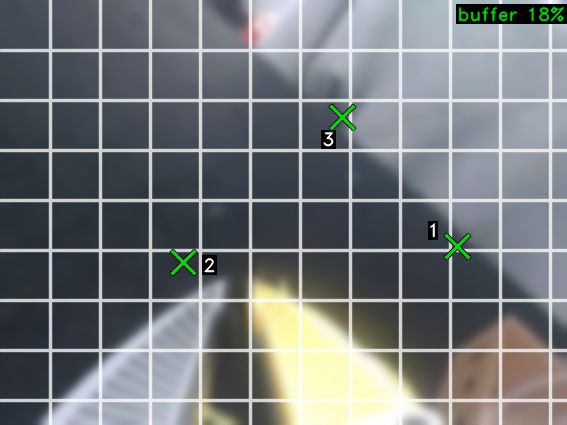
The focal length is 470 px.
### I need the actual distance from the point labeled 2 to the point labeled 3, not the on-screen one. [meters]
0.339 meters

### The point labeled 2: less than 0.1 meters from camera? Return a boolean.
false

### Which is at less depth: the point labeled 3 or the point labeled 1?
the point labeled 1

